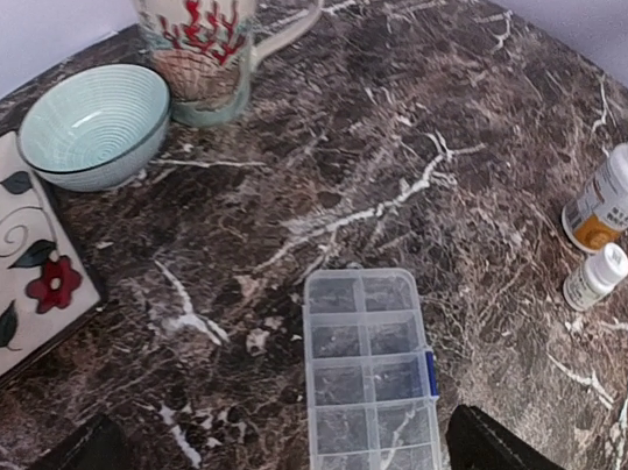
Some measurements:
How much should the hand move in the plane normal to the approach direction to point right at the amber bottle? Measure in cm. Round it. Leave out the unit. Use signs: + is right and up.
23, 2
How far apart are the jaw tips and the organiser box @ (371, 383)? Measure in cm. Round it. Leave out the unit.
13
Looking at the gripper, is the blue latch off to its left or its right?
right
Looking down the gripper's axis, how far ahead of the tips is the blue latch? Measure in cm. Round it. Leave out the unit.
9
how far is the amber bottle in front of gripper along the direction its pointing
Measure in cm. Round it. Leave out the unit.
14
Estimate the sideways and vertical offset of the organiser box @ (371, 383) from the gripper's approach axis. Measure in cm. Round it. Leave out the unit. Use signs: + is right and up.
5, -8
